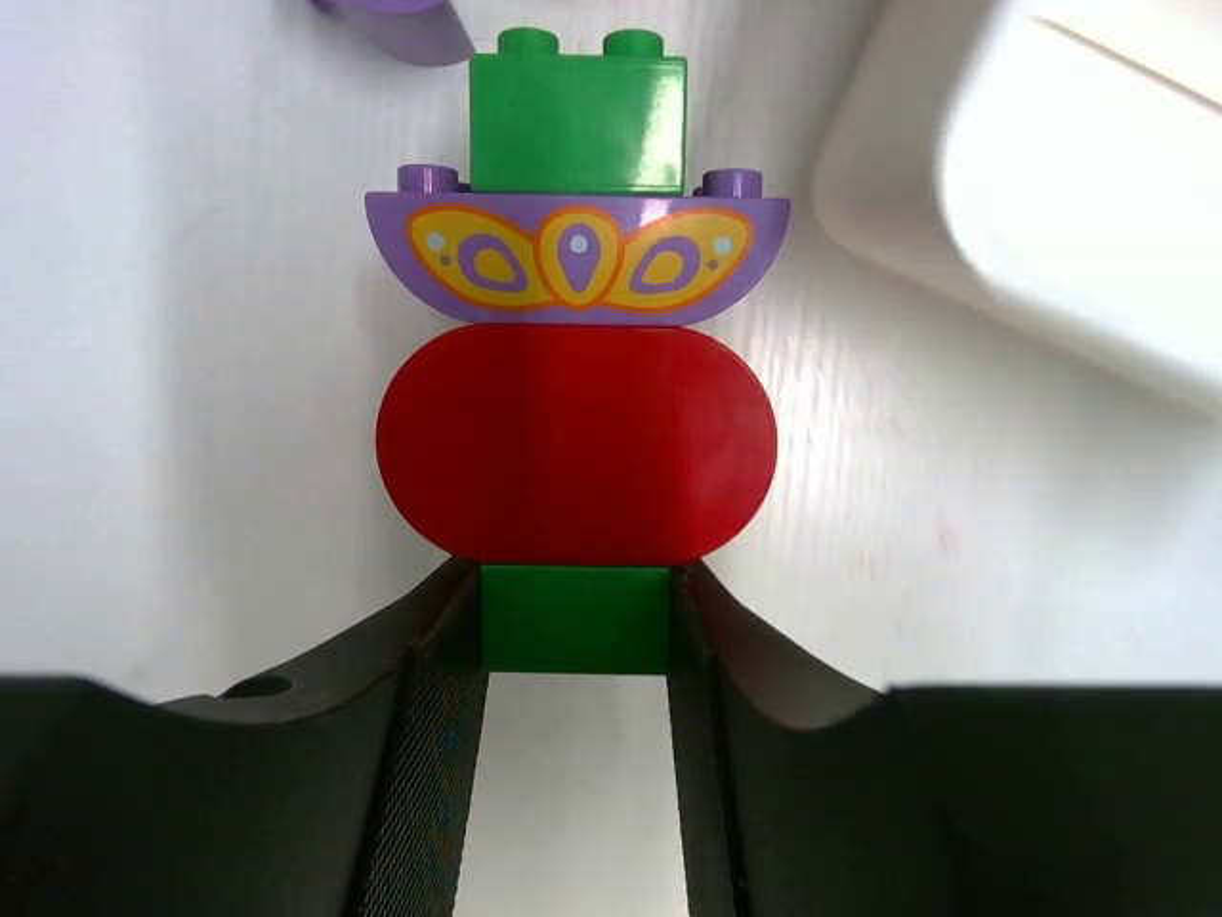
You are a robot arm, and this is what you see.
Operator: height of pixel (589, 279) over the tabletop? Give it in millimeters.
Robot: 61 mm
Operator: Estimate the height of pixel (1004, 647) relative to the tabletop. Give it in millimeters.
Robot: 0 mm
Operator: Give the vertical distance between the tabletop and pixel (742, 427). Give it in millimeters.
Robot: 61 mm
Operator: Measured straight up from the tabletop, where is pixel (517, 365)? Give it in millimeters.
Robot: 60 mm
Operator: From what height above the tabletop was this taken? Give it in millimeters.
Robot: 175 mm
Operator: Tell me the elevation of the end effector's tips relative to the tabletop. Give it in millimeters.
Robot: 34 mm
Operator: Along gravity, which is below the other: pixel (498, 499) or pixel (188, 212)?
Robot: pixel (188, 212)
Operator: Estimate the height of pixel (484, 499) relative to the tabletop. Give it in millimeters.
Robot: 60 mm
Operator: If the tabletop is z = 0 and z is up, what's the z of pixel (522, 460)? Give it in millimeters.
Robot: 60 mm
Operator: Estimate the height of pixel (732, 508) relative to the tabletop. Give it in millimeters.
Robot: 61 mm
